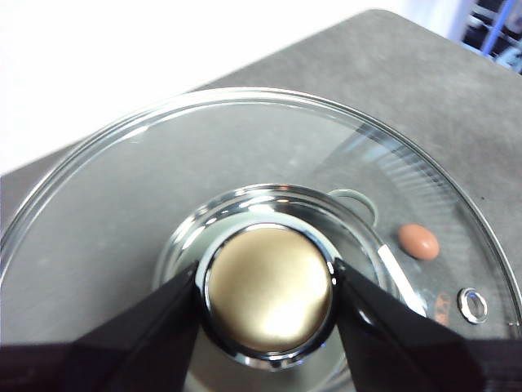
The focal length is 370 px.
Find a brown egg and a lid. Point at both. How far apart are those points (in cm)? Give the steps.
Brown egg: pixel (418, 240), depth ≈ 51.0 cm
Lid: pixel (84, 244), depth ≈ 50.3 cm
Offset in the image plane ≈ 45.4 cm
Depth offset = 51.0 − 50.3 = 0.7 cm
Straight-line distance = √(offset in the image plane² + depth offset²) = √(45.4² + 0.7²) = 45.4 cm
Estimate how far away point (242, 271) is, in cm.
10.6
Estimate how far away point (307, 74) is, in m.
0.805
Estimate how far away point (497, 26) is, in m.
1.075
